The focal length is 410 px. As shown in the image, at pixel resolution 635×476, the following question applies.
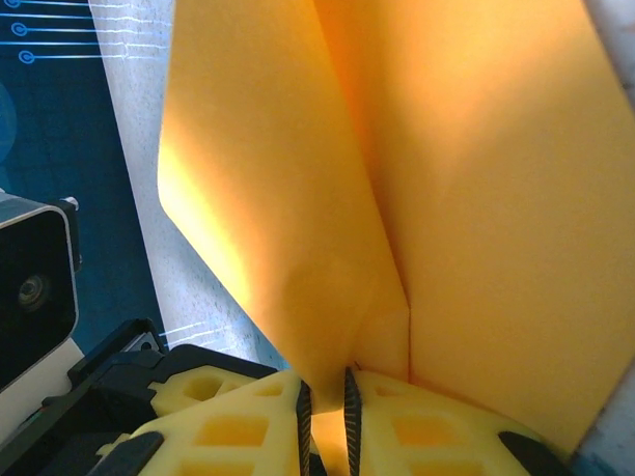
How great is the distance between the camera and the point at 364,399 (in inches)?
2.89

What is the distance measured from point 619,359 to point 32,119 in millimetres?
684

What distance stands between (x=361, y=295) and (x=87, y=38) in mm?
657

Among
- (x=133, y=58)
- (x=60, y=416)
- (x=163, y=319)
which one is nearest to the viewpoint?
(x=60, y=416)

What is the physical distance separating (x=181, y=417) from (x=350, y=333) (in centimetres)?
3.4

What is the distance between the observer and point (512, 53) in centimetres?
5.3

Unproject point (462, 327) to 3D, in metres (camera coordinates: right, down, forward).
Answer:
(0.026, 0.016, 0.071)

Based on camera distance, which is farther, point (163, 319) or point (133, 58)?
point (163, 319)

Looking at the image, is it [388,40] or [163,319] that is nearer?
[388,40]

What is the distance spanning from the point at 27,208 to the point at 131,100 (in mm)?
335

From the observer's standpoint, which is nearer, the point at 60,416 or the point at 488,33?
the point at 488,33

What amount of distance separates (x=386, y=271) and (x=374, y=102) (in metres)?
0.03

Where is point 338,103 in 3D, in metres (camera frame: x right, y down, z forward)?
(0.004, -0.024, 0.072)

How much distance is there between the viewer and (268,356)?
177mm

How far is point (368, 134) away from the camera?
3.21 inches

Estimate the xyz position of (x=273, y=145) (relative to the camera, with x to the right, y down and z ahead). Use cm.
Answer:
(-0.7, -1.5, 6.8)

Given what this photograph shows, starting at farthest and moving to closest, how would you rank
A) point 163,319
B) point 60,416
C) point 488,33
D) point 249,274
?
point 163,319 → point 60,416 → point 249,274 → point 488,33

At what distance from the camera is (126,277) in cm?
59.2

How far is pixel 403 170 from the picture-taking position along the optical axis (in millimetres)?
76

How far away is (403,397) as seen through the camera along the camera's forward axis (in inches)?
2.94

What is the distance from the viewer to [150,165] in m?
0.36

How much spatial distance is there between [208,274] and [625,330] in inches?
8.91

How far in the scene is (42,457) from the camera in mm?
108
